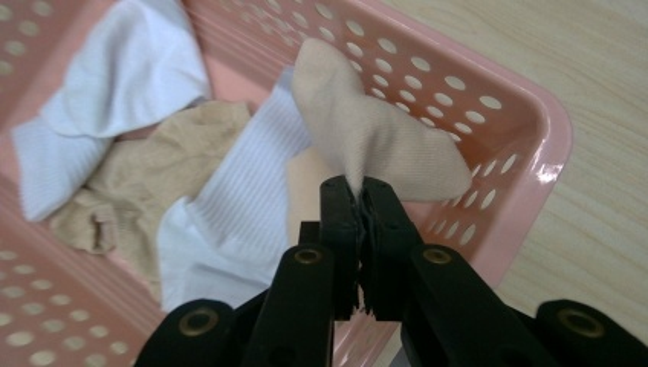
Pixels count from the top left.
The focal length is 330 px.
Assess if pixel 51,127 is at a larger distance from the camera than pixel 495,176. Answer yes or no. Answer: Yes.
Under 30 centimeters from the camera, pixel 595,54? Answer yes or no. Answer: Yes.
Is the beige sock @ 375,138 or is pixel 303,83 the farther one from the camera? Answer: pixel 303,83
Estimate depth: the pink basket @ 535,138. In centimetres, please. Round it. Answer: 11
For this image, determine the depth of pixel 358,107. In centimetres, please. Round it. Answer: 12
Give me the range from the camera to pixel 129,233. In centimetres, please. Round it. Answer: 19
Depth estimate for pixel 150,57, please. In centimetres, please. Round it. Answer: 20
